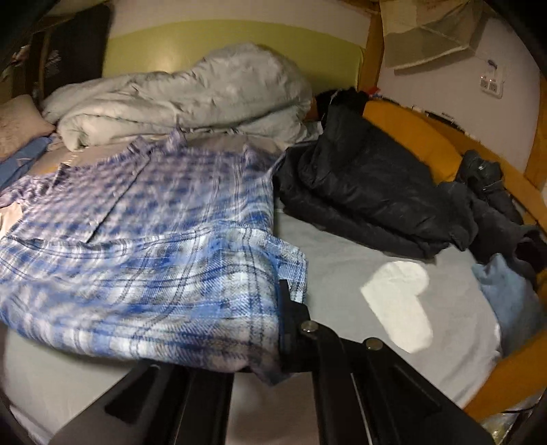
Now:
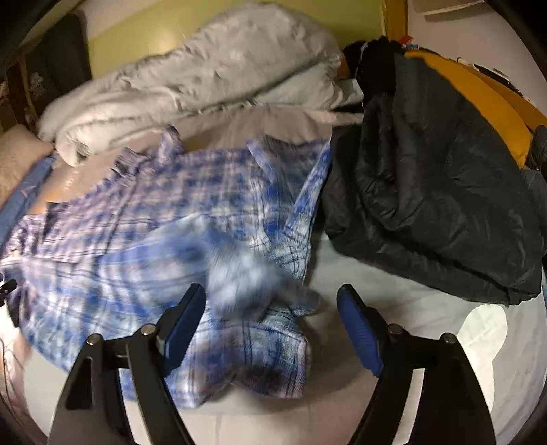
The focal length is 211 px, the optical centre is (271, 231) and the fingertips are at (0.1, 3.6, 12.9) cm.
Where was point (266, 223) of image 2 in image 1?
[244, 190]
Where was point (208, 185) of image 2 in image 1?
[204, 166]
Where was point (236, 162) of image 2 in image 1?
[223, 157]
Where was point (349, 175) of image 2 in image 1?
[295, 165]
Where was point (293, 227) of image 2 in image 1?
[261, 190]
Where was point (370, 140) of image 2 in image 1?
[310, 151]
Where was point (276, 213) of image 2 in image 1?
[252, 184]
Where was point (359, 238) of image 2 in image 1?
[299, 198]
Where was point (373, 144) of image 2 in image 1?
[311, 153]
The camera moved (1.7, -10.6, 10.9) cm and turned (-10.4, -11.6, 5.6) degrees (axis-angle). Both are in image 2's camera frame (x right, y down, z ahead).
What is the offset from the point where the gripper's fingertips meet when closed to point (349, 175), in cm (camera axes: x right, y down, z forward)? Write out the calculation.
In image 1: (295, 165)
Lens distortion: small
Without the rotation = (295, 165) rotated by (10.4, 11.6, -5.6) degrees = (334, 111)
Shift in y = 111 - 175 = -64 px
Pixels from centre = 111 - 231 = -120 px
Depth = (focal length · move down - pixels from centre · move ahead) / shift = (211 · (-10.6) - (-120) · 10.9) / (-64) = (-2236.6 - (-1308)) / (-64) = -928.6 / (-64) = 14.5 cm
Right of the camera ≈ 5.8 cm
Down from the camera ≈ -4.2 cm
Offset = (right, down, depth) - fingertips = (5.8, -4.2, 14.5) - (0.1, 3.6, 12.9) = (5.7, -7.8, 1.6) cm
Between the fingers? no
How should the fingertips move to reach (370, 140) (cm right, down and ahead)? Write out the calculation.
In image 1: (310, 151)
Lens distortion: too large to triangulate
Depth ≈ 15.5 cm
Right of the camera ≈ 8.6 cm
Down from the camera ≈ -7.8 cm
Offset = (right, down, depth) - fingertips = (8.6, -7.8, 15.5) - (0.1, 3.6, 12.9) = (8.5, -11.4, 2.6) cm
Between the fingers? no
